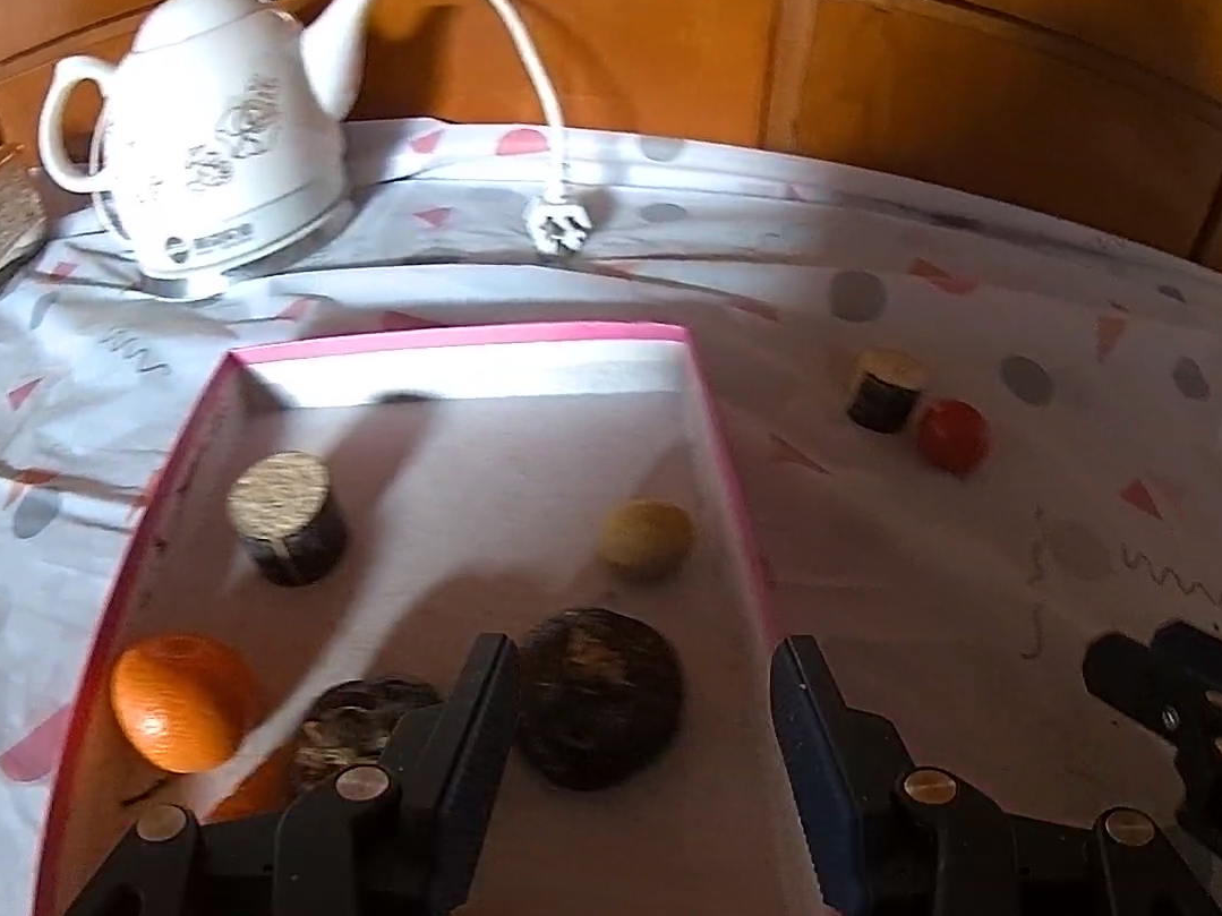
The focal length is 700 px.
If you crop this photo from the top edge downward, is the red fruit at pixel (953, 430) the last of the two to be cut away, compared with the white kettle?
yes
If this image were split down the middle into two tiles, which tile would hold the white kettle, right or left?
left
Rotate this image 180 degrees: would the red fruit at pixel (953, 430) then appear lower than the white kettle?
no
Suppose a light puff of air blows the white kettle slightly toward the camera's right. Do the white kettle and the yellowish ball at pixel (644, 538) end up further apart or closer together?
closer together
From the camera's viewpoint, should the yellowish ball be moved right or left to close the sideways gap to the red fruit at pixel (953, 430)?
right
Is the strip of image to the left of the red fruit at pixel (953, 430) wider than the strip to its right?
yes
